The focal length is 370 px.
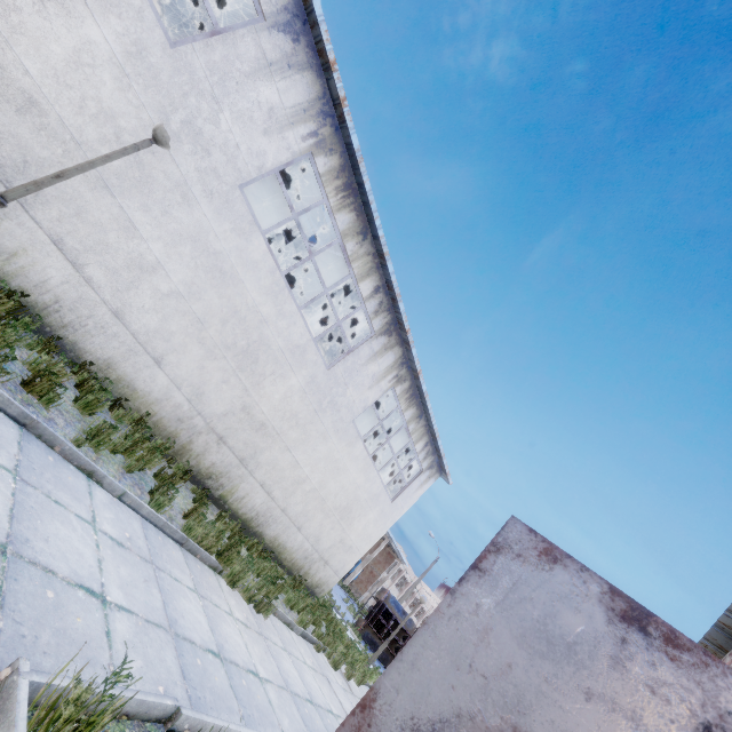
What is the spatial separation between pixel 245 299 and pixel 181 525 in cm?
519

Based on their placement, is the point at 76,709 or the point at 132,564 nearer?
the point at 76,709

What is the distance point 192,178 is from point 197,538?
7021 millimetres

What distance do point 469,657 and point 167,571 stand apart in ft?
17.3

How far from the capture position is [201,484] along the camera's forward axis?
1012cm

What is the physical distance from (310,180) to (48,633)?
12.4 metres

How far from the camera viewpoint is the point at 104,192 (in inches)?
268

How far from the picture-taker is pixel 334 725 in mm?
6492

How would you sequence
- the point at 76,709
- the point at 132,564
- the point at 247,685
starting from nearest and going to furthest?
the point at 76,709, the point at 132,564, the point at 247,685

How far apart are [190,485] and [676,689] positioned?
34.9ft

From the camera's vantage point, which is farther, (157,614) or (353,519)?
(353,519)

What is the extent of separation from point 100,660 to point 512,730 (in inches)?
132

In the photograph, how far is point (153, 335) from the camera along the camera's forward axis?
26.6 ft

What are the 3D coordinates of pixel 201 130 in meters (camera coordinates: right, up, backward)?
(-3.32, 4.75, -7.40)

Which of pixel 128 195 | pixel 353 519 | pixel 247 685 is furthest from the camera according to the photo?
pixel 353 519

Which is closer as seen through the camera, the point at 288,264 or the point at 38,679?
the point at 38,679

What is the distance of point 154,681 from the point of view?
316 cm

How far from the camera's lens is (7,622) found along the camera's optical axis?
2320 millimetres

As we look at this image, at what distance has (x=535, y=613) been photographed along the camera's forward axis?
38.3 inches

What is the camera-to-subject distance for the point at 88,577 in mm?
3346

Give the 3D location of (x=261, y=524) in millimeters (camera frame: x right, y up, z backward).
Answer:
(-3422, -5180, -11969)

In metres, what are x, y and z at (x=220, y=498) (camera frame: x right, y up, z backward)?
(-4.24, -3.84, -10.64)

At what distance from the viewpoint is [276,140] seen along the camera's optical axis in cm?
831
